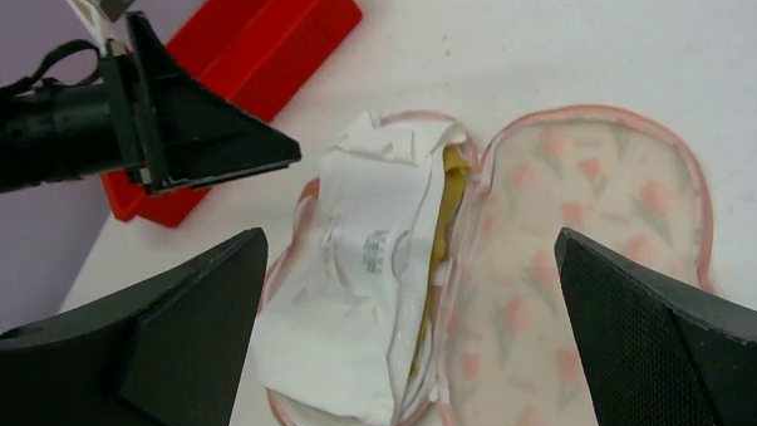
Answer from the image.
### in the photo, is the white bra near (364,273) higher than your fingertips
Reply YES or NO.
NO.

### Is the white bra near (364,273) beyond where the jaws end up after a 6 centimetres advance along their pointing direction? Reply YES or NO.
YES.

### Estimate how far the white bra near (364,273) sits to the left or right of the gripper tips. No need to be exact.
4 centimetres left.

